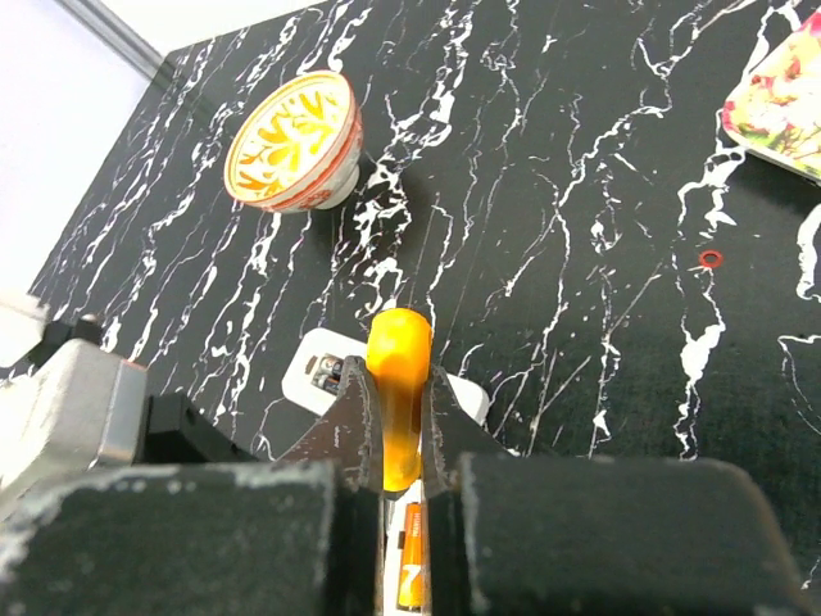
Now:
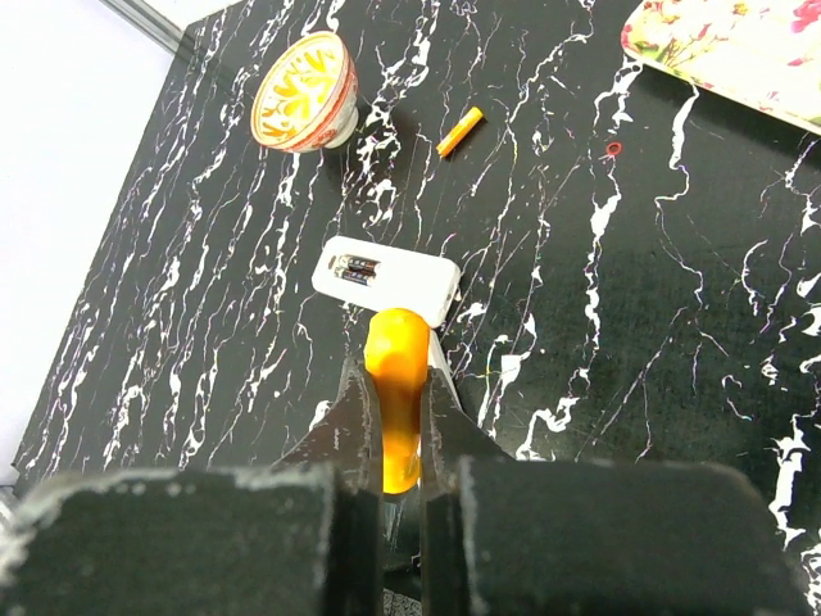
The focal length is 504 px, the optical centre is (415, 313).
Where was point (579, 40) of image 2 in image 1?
[652, 113]
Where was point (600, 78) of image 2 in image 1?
[685, 164]
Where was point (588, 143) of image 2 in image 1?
[671, 246]
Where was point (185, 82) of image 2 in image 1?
[157, 113]
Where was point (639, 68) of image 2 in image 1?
[740, 157]
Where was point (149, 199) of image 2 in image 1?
[96, 241]
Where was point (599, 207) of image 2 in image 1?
[693, 338]
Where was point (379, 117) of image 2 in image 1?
[385, 179]
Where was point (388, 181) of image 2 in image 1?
[392, 261]
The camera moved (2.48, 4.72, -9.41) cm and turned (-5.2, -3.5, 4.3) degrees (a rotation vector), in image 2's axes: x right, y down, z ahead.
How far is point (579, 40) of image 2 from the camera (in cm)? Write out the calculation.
Match in image 1: (652, 113)
Lens distortion: small
With the camera's turn undone = (652, 113) rotated by (5.2, 3.5, -4.3) degrees = (683, 30)
Shift in x = 683 - 579 = 104 px
Pixels from centre = 683 - 415 = 268 px
Depth = (focal length * move right - pixels from centre * move ahead) / shift = (504 * 2.48 - 268 * (-9.41)) / 104 = (1249.92 - (-2521.88)) / 104 = 3771.8 / 104 = 36.3 cm
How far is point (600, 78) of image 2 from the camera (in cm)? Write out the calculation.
Match in image 1: (685, 164)
Lens distortion: small
With the camera's turn undone = (685, 164) rotated by (5.2, 3.5, -4.3) degrees = (722, 84)
Shift in x = 722 - 600 = 122 px
Pixels from centre = 722 - 415 = 307 px
Depth = (focal length * move right - pixels from centre * move ahead) / shift = (504 * 2.48 - 307 * (-9.41)) / 122 = (1249.92 - (-2888.87)) / 122 = 4138.79 / 122 = 33.9 cm
